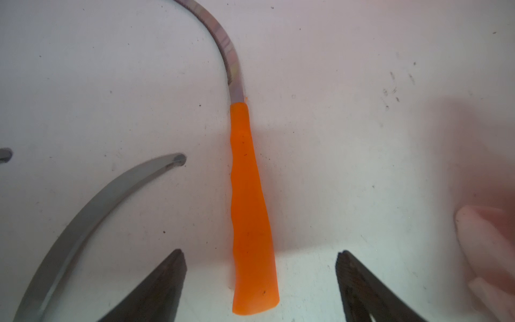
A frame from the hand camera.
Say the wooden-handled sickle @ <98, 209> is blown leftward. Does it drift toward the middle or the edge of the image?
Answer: the edge
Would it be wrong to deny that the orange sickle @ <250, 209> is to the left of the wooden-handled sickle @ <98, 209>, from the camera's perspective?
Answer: no
